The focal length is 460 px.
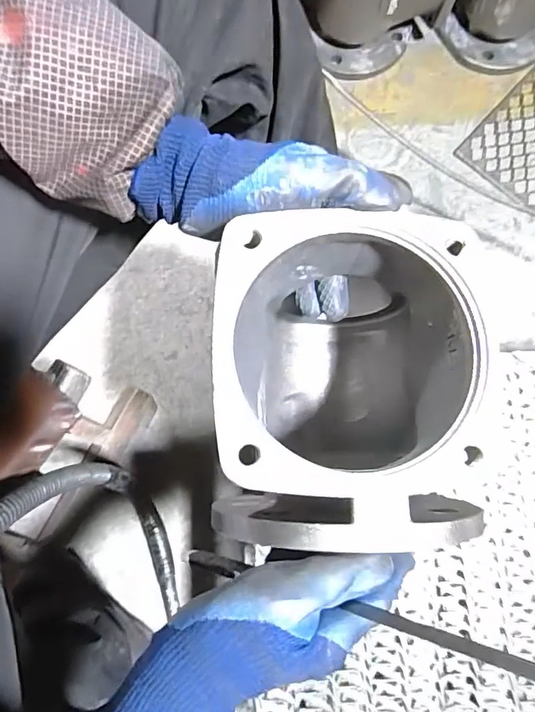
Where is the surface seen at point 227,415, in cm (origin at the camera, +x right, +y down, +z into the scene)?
(-2.1, 3.0, 23.7)

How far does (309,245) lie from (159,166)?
9.2 centimetres

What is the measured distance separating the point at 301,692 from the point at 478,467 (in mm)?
244

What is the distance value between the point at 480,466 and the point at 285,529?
24.4 centimetres

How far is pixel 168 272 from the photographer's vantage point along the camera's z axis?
67.0 centimetres

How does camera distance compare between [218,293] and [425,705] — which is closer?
[218,293]

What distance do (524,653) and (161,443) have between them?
0.451 m

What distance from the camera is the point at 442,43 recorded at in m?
0.714

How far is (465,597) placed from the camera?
39.8 centimetres

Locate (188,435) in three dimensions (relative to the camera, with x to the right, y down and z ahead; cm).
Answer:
(-10.7, 10.7, 62.6)

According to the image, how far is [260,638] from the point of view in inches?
8.54

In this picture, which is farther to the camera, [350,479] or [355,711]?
[355,711]

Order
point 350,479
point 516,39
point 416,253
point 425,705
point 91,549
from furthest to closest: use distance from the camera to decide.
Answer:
point 516,39, point 91,549, point 425,705, point 416,253, point 350,479

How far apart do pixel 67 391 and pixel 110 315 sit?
26.3 cm

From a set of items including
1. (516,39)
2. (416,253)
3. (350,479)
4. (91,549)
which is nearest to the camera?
(350,479)

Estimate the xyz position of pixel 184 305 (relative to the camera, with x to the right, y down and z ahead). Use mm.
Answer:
(-119, -73, 664)

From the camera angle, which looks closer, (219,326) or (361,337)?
(219,326)

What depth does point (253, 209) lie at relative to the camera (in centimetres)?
25.2

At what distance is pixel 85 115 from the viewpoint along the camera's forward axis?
226 millimetres

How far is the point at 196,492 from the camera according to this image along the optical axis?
0.606 meters

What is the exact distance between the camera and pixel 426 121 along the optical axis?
0.697 m

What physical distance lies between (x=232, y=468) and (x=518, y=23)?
0.770m

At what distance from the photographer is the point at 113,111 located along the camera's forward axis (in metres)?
0.229
